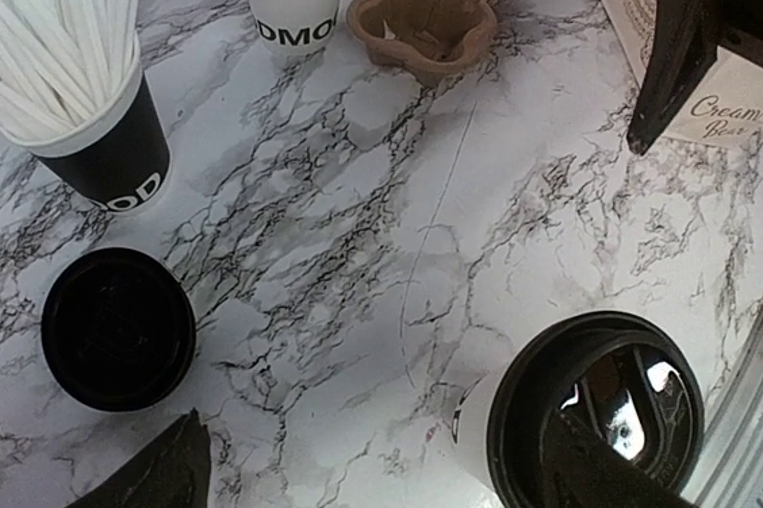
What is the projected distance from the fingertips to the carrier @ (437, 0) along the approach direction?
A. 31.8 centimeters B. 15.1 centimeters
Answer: A
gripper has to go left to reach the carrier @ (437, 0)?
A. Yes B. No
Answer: B
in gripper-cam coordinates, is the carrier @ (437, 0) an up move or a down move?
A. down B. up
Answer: B
